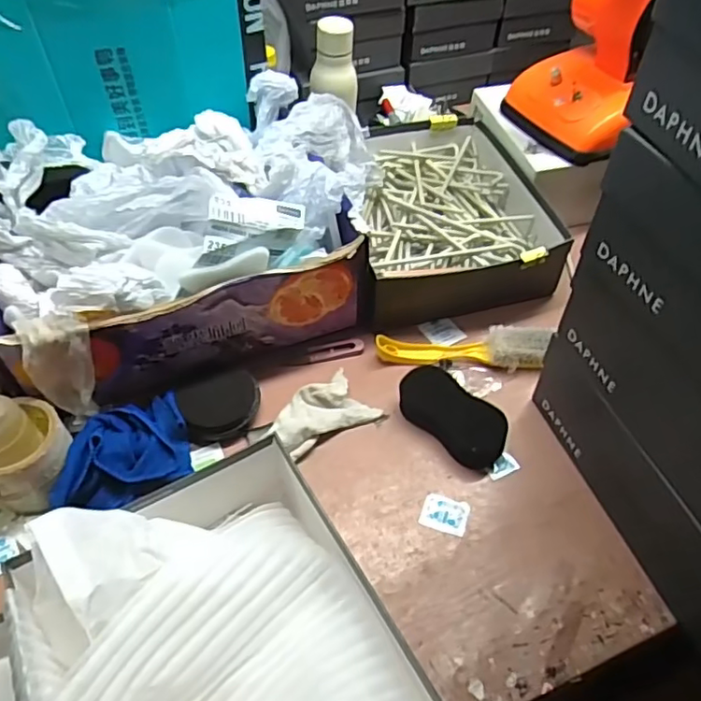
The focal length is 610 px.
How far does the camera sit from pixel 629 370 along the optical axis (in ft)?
1.656

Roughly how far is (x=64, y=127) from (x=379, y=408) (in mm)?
504

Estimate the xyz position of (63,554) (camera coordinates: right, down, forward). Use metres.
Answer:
(-0.208, 0.148, 0.440)

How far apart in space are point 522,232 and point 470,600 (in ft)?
1.617

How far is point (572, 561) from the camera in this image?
57.3 cm

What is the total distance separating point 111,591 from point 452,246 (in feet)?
1.807

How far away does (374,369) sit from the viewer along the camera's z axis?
0.729 m

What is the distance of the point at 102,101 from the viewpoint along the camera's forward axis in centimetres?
71.3

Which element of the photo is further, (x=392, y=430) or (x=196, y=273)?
(x=392, y=430)

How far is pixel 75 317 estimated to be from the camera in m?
0.585

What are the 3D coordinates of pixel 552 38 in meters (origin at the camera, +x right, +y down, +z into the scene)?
(0.343, -0.528, 1.028)

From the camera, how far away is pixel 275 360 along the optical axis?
28.87 inches

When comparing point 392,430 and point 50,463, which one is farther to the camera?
point 392,430

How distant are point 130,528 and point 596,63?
2.519 feet

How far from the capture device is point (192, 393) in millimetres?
688

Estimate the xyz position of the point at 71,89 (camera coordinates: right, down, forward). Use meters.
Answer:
(-0.321, -0.301, 0.698)

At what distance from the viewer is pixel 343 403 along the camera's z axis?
685 millimetres

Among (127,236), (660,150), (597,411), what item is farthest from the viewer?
(127,236)

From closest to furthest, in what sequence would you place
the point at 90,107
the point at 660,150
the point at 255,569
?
the point at 660,150 → the point at 255,569 → the point at 90,107

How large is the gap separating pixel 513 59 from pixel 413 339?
1.994 ft

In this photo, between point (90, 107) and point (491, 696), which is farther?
point (90, 107)

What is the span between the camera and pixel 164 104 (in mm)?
734

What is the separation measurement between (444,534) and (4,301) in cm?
49.1
